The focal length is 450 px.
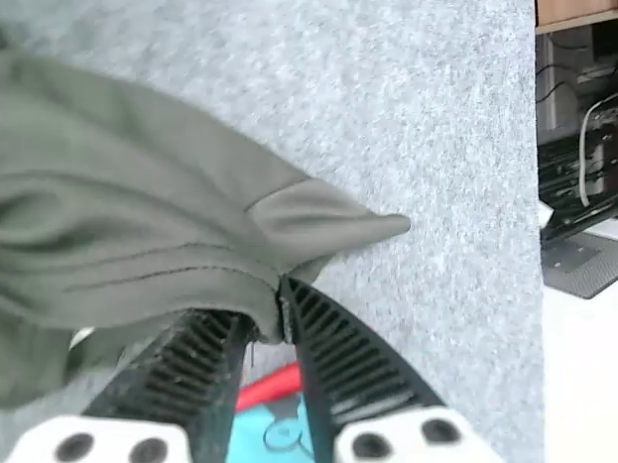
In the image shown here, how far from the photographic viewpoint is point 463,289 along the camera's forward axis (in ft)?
1.207

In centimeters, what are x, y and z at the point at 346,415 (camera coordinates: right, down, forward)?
(0.7, 3.4, 8.4)

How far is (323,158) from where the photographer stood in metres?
0.288

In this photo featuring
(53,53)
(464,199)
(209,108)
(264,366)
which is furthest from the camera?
(464,199)

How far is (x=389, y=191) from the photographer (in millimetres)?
316

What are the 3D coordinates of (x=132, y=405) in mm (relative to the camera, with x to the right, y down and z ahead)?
(-32, 32, 83)

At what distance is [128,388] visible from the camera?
0.088 meters

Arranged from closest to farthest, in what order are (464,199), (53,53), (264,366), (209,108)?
1. (53,53)
2. (209,108)
3. (264,366)
4. (464,199)

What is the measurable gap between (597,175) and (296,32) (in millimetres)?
1308

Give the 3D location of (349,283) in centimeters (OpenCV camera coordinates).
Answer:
(2.8, 3.6, 31.6)

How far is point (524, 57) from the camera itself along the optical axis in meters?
0.347

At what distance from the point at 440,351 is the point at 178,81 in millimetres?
283

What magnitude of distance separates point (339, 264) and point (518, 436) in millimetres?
285

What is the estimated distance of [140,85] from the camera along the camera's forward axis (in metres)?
0.215

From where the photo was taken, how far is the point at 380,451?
7.8cm

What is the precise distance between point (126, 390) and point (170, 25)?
0.675ft

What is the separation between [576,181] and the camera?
1.271 metres

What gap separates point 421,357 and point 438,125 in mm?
180

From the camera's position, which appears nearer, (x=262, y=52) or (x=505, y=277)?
(x=262, y=52)

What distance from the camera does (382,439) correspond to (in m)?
0.078

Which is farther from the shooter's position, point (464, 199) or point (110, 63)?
point (464, 199)

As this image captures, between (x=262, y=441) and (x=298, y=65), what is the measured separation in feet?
0.744
